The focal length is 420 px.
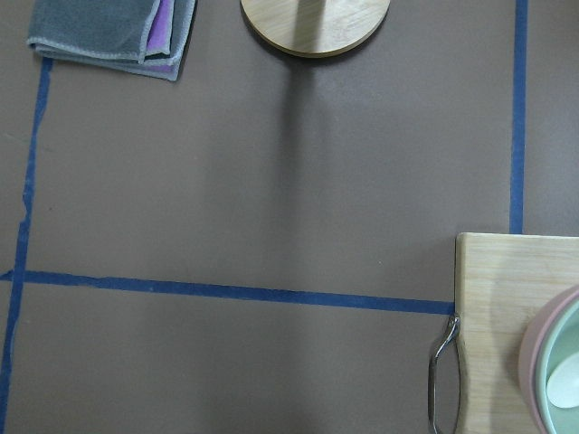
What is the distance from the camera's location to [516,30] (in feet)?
1.135

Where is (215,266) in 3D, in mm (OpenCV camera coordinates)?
(-61, 41, 340)

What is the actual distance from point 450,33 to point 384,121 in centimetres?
9.3

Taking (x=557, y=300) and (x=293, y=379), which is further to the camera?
(x=293, y=379)

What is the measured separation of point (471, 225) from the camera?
1.092ft

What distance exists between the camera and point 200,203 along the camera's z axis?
346mm

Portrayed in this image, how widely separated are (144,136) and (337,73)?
0.171 m

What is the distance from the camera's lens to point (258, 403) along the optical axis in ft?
1.078

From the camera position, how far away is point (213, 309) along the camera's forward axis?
337 mm

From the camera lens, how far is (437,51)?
34.7 centimetres

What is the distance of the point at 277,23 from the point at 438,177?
0.182 m

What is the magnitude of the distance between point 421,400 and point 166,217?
0.816ft

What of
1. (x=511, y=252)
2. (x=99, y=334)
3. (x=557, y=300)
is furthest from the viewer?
(x=99, y=334)

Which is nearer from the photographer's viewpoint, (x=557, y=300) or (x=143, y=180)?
(x=557, y=300)

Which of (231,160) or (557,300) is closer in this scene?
(557,300)

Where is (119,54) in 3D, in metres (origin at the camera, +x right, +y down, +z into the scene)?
(-0.141, -0.133, 0.346)

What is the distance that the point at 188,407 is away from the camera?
33.1 centimetres

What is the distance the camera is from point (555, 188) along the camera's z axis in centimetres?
33.2

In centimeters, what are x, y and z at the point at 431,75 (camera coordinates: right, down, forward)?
(11.7, -11.6, 34.6)

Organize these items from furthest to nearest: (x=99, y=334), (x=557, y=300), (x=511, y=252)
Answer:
1. (x=99, y=334)
2. (x=511, y=252)
3. (x=557, y=300)

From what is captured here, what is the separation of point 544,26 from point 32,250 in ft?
1.527

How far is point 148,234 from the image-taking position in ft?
1.134

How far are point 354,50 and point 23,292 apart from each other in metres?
0.342
